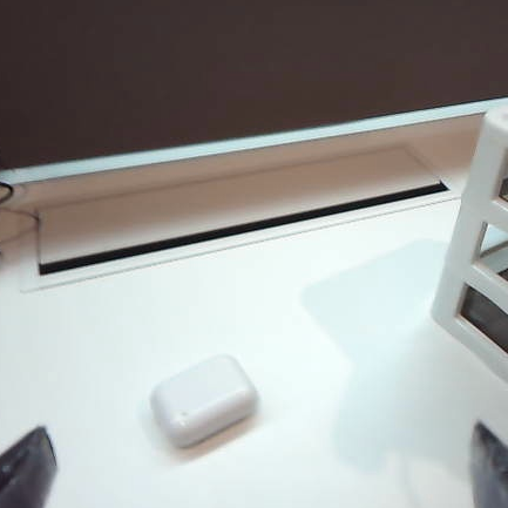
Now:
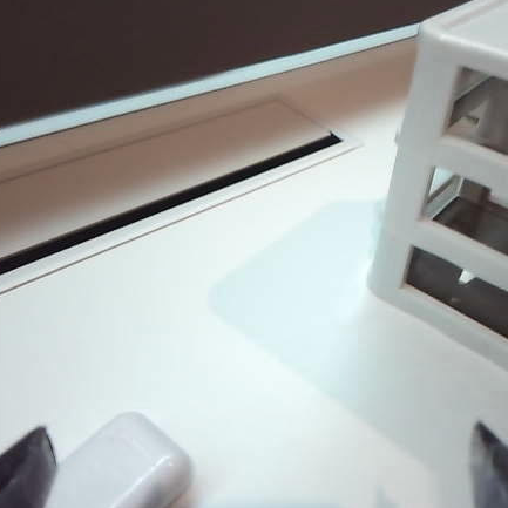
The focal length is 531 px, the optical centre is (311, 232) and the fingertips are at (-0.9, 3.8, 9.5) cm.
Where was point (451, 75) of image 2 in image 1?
[500, 155]
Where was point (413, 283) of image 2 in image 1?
[465, 315]
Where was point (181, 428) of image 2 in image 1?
[258, 377]
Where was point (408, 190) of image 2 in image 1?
[466, 237]
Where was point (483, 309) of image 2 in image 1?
out of view
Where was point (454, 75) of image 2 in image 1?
[503, 155]
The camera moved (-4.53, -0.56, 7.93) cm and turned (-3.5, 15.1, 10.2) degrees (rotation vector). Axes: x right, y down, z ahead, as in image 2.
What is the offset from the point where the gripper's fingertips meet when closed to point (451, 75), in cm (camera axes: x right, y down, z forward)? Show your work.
Match in image 1: (500, 155)
Lens distortion: small
Corrected for the turn = (500, 155) rotated by (3.5, -15.1, -10.2) degrees = (336, 107)
Disparity in x = 336 − 451 = -115 px
Pixels from centre = 336 − 311 = 25 px
Depth = (focal length × move right − pixels from centre × move ahead) ÷ disparity = (531 × (-4.53) − 25 × 7.93) ÷ (-115) = (-2405.43 − 198.25) ÷ (-115) = -2603.68 ÷ (-115) = 22.6 cm
Right of the camera = (x − centre x) × depth ÷ focal length = (451 − 311) × 22.6 ÷ 531 = 6.0 cm
Down from the camera = (y − centre y) × depth ÷ focal length = (75 − 232) × 22.6 ÷ 531 = -6.7 cm
Offset = (right, down, depth) − fingertips = (6.0, -6.7, 22.6) − (-0.9, 3.8, 9.5) = (6.9, -10.5, 13.1) cm
Would closing now pinch that exact spot? no
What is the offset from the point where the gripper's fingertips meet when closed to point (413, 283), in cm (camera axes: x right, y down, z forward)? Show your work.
Match in image 1: (465, 315)
Lens distortion: small
Corrected for the turn = (465, 315) rotated by (3.5, -15.1, -10.2) degrees = (330, 264)
Disparity in x = 330 − 413 = -83 px
Pixels from centre = 330 − 311 = 19 px
Depth = (focal length × move right − pixels from centre × move ahead) ÷ disparity = (531 × (-4.53) − 19 × 7.93) ÷ (-83) = (-2405.43 − 150.67) ÷ (-83) = -2556.1 ÷ (-83) = 30.8 cm
Right of the camera = (x − centre x) × depth ÷ focal length = (413 − 311) × 30.8 ÷ 531 = 5.9 cm
Down from the camera = (y − centre y) × depth ÷ focal length = (283 − 232) × 30.8 ÷ 531 = 3.0 cm
Offset = (right, down, depth) − fingertips = (5.9, 3.0, 30.8) − (-0.9, 3.8, 9.5) = (6.8, -0.8, 21.3) cm
Would closing now pinch that exact spot? no
